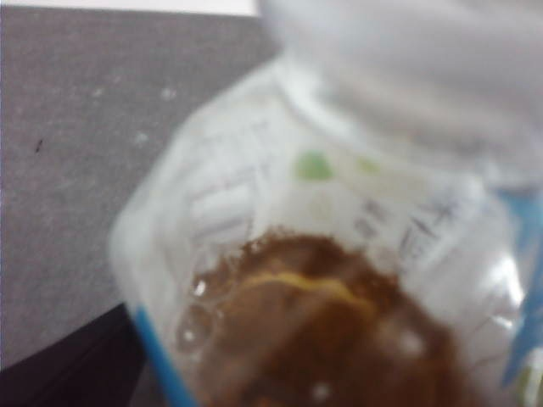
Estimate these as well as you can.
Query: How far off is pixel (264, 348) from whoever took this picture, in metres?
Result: I'd estimate 0.092 metres.
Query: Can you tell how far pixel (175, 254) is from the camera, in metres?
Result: Approximately 0.159 metres.
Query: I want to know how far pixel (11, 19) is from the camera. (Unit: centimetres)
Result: Roughly 48.7 centimetres from the viewpoint.
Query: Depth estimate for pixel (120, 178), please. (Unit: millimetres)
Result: The camera is 303 millimetres from pixel (120, 178).
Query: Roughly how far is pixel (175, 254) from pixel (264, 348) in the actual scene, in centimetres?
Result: Best guess: 7.9 centimetres.
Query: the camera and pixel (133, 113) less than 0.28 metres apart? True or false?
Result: false
